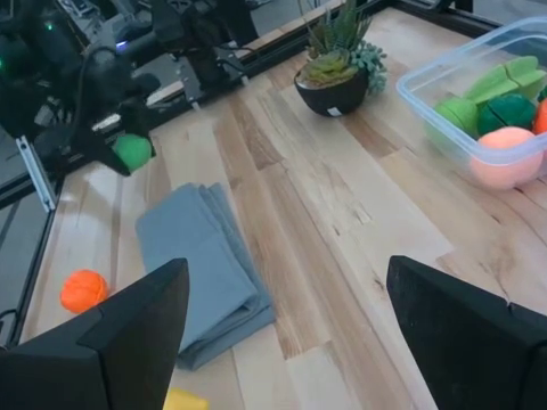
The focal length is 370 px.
[request] What's the distance from my viewpoint to the surface at (x=254, y=56)? Report lengths in meters. Digits only.
[reply] 0.748
[request] What's the distance from my viewpoint to the fruit @ (x=131, y=150)? Report lengths in meters. Digits only.
[reply] 0.475
[request] What's the distance from my viewpoint to the surface at (x=248, y=261)? Report lengths in meters. Digits only.
[reply] 0.383
[request] What's the distance from my viewpoint to the surface at (x=497, y=384)? Report lengths in meters. Digits only.
[reply] 0.067
